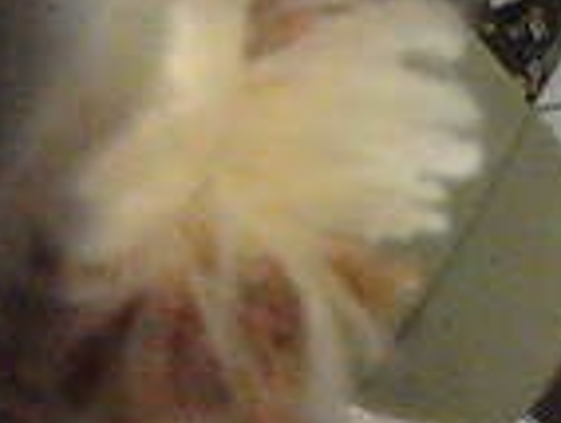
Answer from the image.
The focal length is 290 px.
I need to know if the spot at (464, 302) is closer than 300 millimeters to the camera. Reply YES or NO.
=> NO
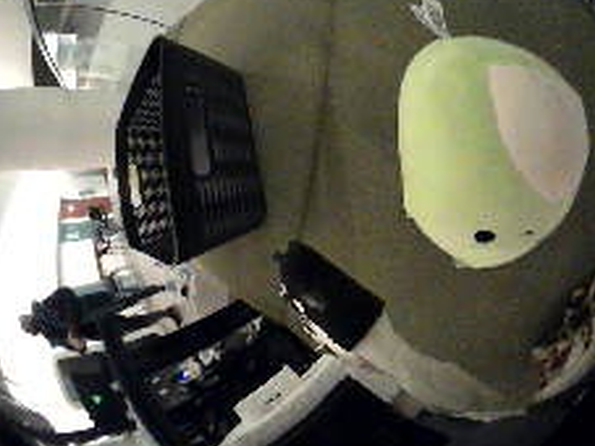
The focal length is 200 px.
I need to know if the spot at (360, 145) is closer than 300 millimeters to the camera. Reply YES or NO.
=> YES
